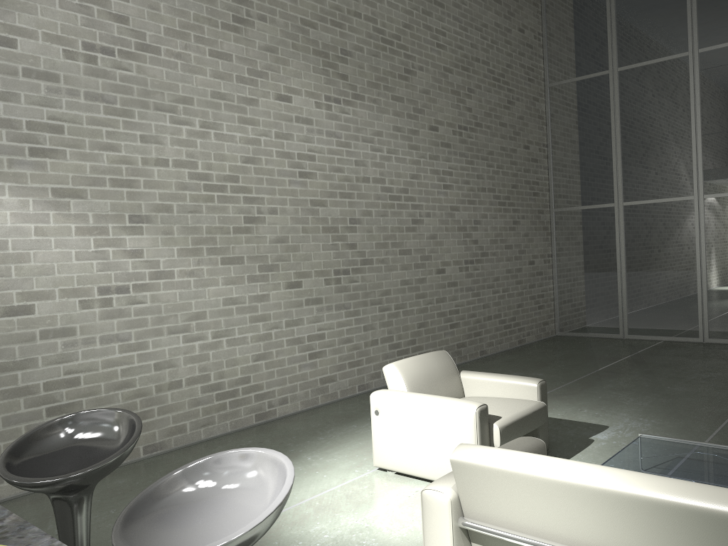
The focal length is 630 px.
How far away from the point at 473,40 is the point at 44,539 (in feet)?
27.7

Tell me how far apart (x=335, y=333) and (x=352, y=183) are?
1.57m

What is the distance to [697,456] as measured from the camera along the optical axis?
345cm

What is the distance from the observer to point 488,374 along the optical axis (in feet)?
15.0

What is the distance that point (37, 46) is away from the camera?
425 centimetres

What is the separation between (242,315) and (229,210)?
909 millimetres

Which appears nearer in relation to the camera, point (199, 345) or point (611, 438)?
point (611, 438)

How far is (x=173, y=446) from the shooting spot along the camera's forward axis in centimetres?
495

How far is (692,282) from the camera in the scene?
28.8 ft

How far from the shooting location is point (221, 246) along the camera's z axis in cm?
533

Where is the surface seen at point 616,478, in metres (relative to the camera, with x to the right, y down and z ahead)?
(0.80, 0.65, 2.00)

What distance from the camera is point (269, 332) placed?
571cm

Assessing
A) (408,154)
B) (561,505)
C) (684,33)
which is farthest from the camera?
(684,33)

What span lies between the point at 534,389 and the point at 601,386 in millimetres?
2476

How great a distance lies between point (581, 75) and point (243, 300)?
22.5ft

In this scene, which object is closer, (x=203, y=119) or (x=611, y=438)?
(x=611, y=438)

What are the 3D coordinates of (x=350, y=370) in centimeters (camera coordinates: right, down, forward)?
(-14, 100, 651)

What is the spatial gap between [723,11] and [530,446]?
7985mm

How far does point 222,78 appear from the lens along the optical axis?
211 inches

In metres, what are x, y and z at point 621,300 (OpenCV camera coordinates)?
(3.84, 0.41, 9.43)

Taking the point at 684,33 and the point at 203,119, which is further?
the point at 684,33

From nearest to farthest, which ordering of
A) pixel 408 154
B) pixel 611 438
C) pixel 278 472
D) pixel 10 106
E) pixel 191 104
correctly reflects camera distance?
pixel 278 472 → pixel 10 106 → pixel 611 438 → pixel 191 104 → pixel 408 154

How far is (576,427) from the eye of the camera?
5.00m
